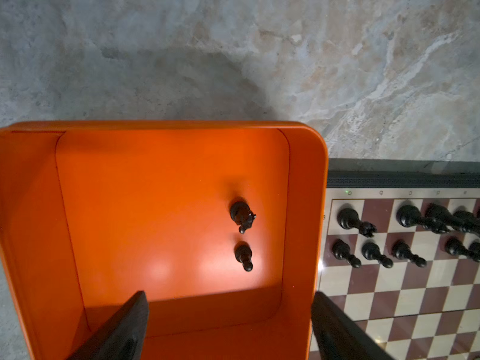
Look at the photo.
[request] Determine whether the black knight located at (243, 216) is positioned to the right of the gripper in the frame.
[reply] yes
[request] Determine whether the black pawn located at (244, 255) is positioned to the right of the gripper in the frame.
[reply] yes
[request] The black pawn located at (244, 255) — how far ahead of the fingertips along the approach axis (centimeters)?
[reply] 7.2 cm
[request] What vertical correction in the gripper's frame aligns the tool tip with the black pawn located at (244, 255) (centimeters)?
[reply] 4.4 cm down
